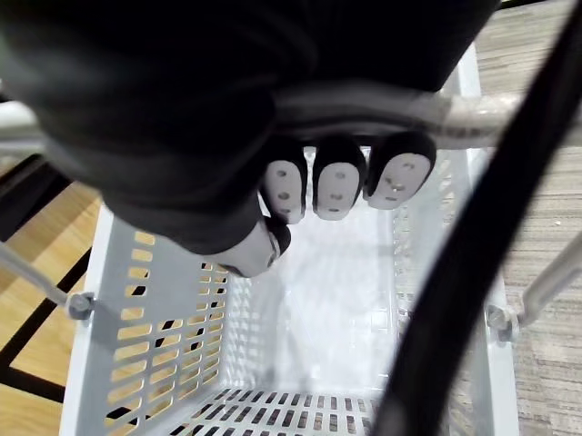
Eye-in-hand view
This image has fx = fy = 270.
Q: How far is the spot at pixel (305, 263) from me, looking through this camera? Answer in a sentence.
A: The distance from the camera to the spot at pixel (305, 263) comes out to 0.367 metres.
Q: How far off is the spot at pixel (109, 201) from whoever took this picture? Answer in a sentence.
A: Measured from the camera, the spot at pixel (109, 201) is 0.062 metres away.
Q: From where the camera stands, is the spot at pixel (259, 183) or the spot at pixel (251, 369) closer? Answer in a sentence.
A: Of the two, the spot at pixel (259, 183) and the spot at pixel (251, 369), the one nearest the camera is the spot at pixel (259, 183).
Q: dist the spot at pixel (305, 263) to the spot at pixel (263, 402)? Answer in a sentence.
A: In the real scene, the spot at pixel (305, 263) and the spot at pixel (263, 402) are separated by 0.166 metres, point to point.
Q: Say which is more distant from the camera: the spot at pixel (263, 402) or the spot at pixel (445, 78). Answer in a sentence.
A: Between the spot at pixel (263, 402) and the spot at pixel (445, 78), the object deeper in the scene is the spot at pixel (263, 402).
